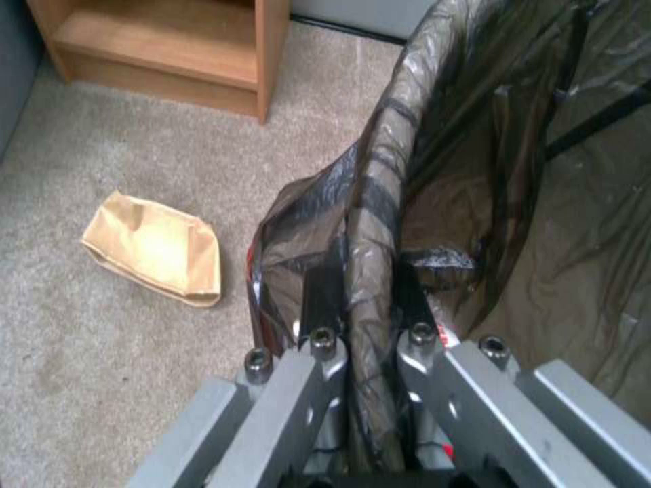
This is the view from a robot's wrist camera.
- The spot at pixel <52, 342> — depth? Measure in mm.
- 435 mm from the camera.
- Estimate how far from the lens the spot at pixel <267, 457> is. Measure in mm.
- 69 mm.
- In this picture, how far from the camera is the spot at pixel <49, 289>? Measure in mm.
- Close to 464 mm.
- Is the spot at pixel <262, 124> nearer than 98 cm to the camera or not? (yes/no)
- yes
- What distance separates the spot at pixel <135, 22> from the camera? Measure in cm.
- I'd say 64.3 cm.
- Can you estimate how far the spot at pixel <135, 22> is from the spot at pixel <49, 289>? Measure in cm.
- Looks like 41.1 cm.
